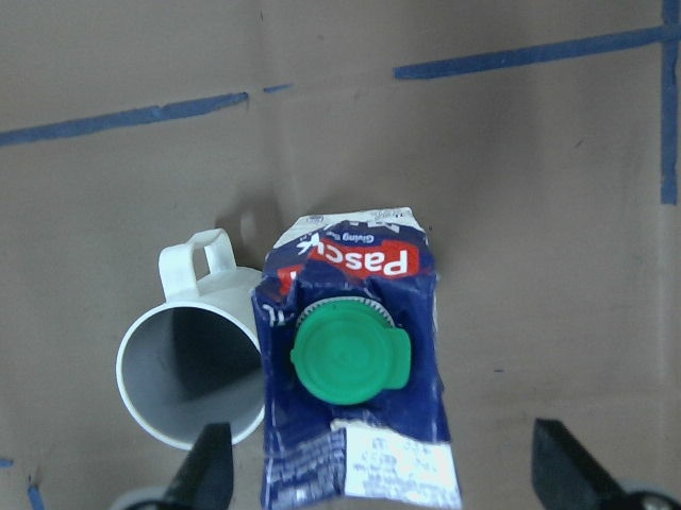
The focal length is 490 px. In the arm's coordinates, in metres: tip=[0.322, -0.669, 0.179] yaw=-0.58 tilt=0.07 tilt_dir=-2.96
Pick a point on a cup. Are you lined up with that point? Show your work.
Cup: at (187, 361)
Where the gripper would land: (378, 421)
Offset right in the image ≈ -0.121 m
Offset up in the image ≈ -0.034 m (measured parallel to the ground, though from here the point appears above the landing spot)
Image right, in the arm's axes = (cos(yaw), sin(yaw)) = (cos(-0.58), sin(-0.58)) = (0.836, -0.548)
Image up, in the arm's axes = (-sin(yaw), cos(yaw)) = (0.548, 0.836)
Move = offset right × image right + offset up × image up = -0.121 × (0.836, -0.548) + (-0.034) × (0.548, 0.836) = (-0.120, 0.038) m
New position = tip + move = (0.322, -0.669) + (-0.120, 0.038) = (0.202, -0.631) m
Length of the move = √((-0.120)² + 0.038²) = 0.126 m
Lined up (within 0.02 m)? 0.126 ≥ 0.02, so no
